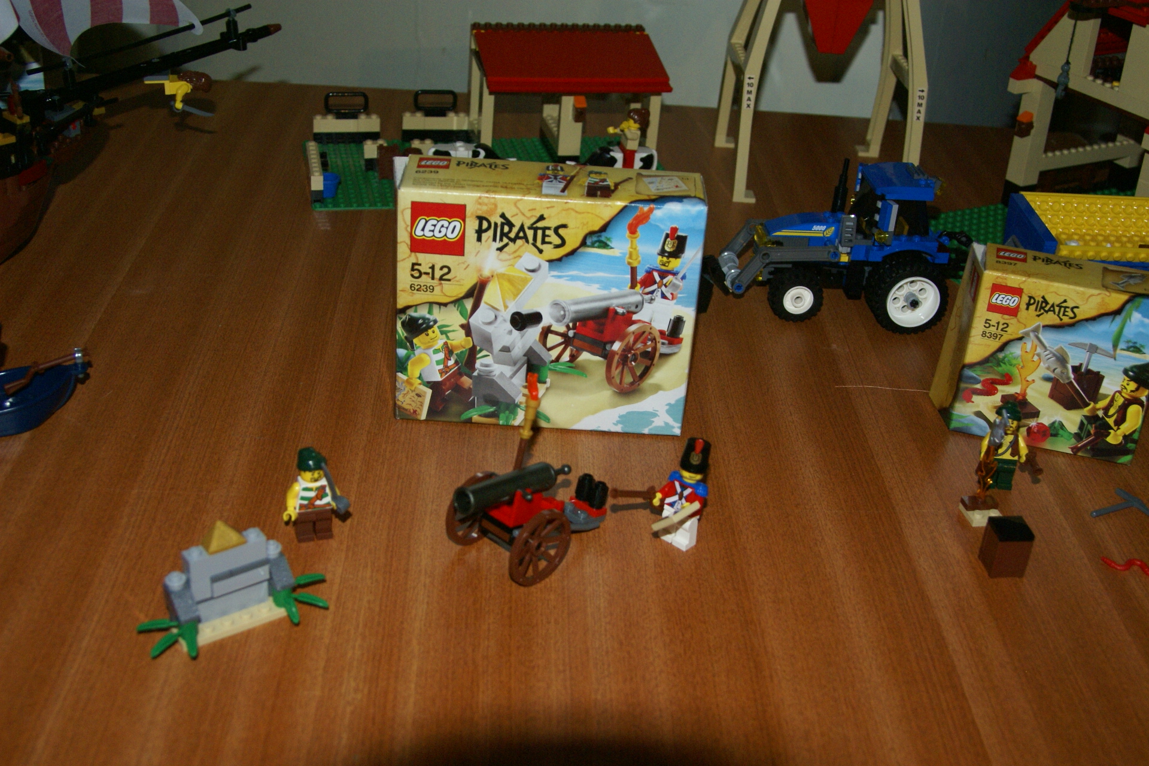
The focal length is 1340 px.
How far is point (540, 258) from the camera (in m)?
0.63
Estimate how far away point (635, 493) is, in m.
0.57
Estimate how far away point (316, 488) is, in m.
0.55
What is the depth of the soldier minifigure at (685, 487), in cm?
57.4
